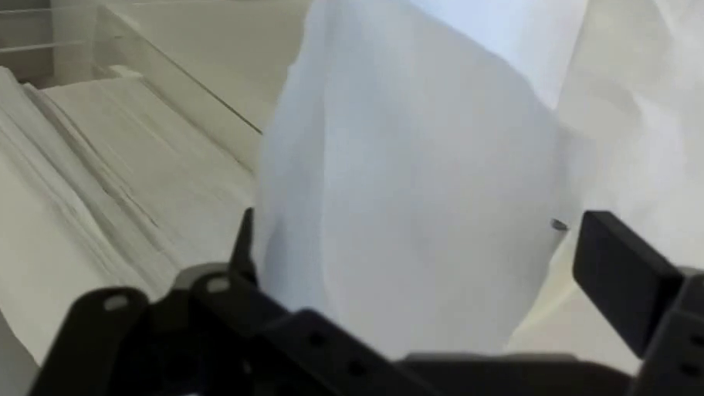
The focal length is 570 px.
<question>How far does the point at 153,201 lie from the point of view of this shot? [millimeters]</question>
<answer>~328 millimeters</answer>
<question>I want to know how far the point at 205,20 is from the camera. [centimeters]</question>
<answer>~38.6 centimeters</answer>
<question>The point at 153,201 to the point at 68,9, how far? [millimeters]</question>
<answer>~261 millimeters</answer>
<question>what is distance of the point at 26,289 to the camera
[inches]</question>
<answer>~11.1 inches</answer>
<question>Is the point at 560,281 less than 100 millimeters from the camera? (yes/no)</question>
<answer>No</answer>
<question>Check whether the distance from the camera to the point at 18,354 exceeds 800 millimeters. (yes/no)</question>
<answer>No</answer>
